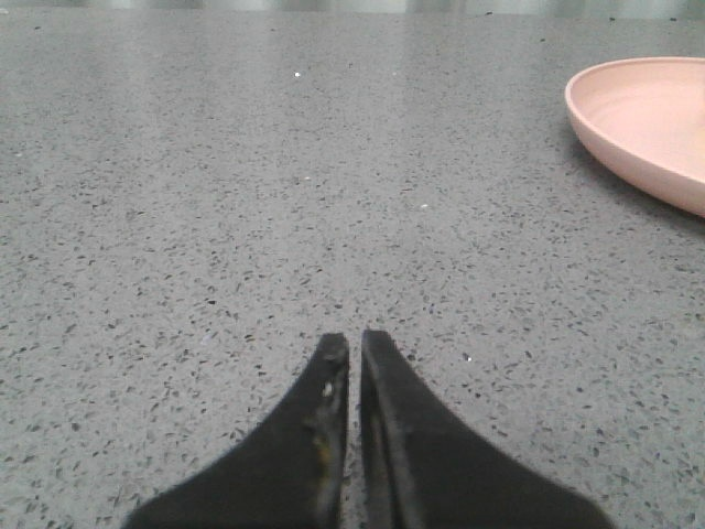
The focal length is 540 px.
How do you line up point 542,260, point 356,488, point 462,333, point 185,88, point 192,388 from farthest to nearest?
1. point 185,88
2. point 542,260
3. point 462,333
4. point 192,388
5. point 356,488

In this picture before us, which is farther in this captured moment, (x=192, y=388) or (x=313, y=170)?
(x=313, y=170)

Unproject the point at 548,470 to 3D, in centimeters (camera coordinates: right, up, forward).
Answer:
(5.2, -6.1, 14.7)

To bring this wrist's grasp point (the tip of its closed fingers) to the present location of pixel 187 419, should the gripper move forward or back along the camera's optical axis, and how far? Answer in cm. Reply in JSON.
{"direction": "forward", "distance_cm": 4.2}

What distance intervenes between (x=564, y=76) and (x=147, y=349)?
0.37 meters

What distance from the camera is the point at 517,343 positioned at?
185mm

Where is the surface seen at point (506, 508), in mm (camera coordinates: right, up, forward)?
(15, -26, 53)

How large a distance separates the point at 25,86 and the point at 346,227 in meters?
0.29

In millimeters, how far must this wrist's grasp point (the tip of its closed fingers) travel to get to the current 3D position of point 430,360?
67

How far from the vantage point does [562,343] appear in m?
0.18

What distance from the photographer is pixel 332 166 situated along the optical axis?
292mm

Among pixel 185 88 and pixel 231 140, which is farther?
pixel 185 88

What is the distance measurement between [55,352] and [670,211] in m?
0.26

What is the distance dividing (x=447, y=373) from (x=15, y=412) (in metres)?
0.13

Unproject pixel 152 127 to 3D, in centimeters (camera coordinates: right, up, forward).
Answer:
(-12.2, 7.0, 33.2)

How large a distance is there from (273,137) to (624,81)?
8.85 inches

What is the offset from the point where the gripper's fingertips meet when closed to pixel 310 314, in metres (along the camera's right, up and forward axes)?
(-0.015, 0.007, 0.079)

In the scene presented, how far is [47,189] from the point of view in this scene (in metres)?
0.27

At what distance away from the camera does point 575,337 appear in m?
0.19

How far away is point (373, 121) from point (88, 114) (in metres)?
0.18

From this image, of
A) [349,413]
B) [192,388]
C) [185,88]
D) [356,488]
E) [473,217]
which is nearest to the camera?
[349,413]

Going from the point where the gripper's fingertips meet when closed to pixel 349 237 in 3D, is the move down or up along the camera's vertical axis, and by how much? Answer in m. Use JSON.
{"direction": "up", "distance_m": 0.035}

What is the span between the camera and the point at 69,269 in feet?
0.71

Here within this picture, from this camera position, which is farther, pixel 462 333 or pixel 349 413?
pixel 462 333

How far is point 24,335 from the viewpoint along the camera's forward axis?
0.608 feet

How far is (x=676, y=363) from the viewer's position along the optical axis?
0.18 m

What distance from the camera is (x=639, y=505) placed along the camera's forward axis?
0.457ft
